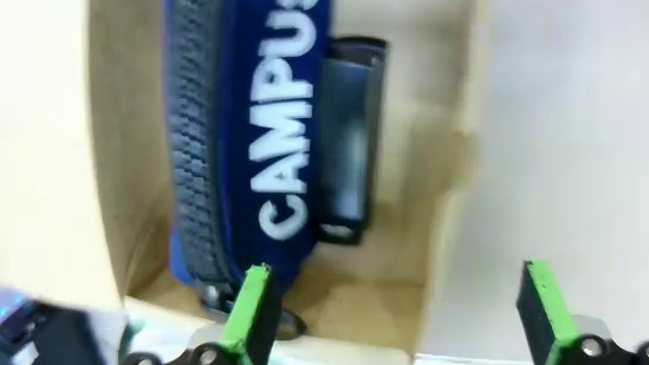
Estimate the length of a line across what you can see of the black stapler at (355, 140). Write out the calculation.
Real span ≈ 3.1 cm
Edges: (319, 137), (378, 143)
Apparent span = √((378 - 319)² + (143 - 137)²) = 59 px
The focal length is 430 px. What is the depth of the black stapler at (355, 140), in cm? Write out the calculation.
Distance from the camera = focal length · real span / apparent span = 430 · 3.1 / 59 = 22.6 cm
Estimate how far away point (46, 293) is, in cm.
22.2
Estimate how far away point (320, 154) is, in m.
0.223
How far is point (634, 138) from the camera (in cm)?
23.8
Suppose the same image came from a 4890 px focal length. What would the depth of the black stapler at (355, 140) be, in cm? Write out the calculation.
Distance from the camera = focal length · real span / apparent span = 4890 · 3.1 / 59 = 256.9 cm
